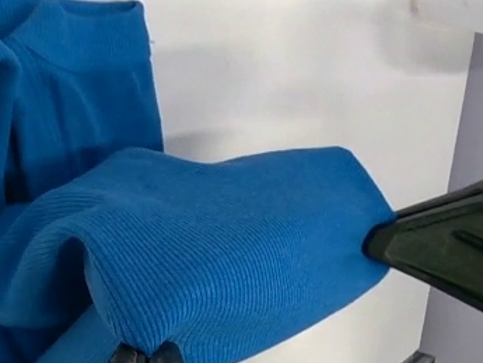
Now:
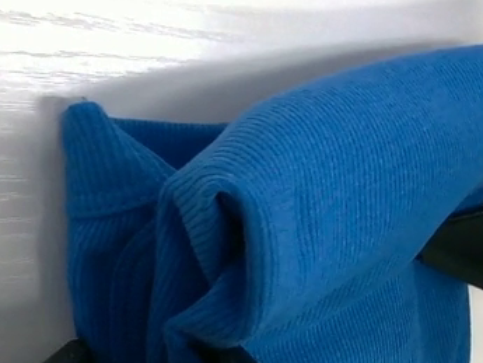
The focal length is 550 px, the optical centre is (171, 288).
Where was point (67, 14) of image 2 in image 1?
out of view
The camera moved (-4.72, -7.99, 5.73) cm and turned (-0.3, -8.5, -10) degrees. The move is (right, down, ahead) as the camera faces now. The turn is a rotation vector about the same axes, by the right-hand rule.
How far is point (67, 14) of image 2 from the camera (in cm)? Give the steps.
Match in image 1: out of view, so can't triangulate
Depth ~ 11.4 cm
